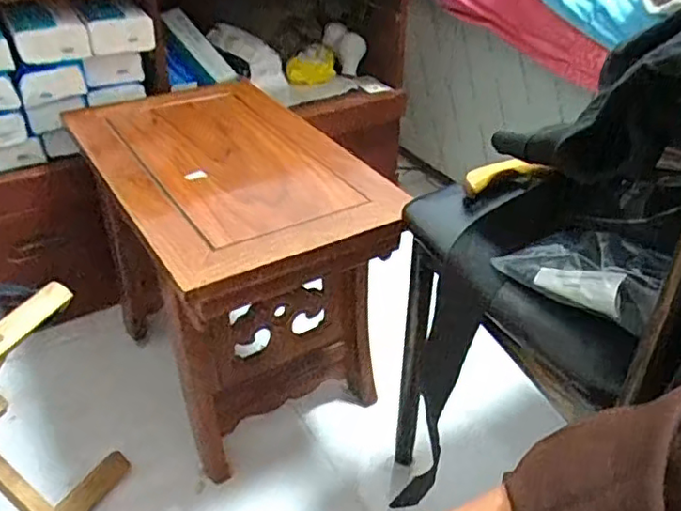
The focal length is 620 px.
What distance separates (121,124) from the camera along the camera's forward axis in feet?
2.933

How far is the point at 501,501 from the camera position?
308 millimetres

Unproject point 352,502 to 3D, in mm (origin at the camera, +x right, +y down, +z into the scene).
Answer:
(17, 337, 844)

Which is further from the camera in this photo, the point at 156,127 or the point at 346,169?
the point at 156,127

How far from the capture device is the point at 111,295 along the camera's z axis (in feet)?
3.520

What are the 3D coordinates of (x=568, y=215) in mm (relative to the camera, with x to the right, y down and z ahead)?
(200, -35, 528)

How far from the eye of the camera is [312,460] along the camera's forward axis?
0.863 m

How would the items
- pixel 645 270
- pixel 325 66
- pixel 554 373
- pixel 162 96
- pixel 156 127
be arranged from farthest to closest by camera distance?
pixel 325 66 > pixel 162 96 > pixel 156 127 > pixel 554 373 > pixel 645 270

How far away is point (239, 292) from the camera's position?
64.2 centimetres

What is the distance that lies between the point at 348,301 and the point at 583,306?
44.8 centimetres

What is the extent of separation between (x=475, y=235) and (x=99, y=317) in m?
0.762

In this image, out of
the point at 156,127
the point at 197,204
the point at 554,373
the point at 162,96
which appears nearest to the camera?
the point at 554,373

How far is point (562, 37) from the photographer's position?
103.2 centimetres

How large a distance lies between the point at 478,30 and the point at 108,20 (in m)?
0.685

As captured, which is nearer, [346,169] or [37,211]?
[346,169]

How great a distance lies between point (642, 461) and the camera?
0.251 metres

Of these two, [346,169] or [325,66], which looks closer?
[346,169]

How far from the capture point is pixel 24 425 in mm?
972

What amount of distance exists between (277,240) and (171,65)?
60.0 cm

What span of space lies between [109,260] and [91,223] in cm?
7.2

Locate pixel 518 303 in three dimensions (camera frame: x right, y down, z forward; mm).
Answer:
(153, 41, 519)

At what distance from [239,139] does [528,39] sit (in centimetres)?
58.5

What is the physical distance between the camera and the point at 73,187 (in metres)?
0.958
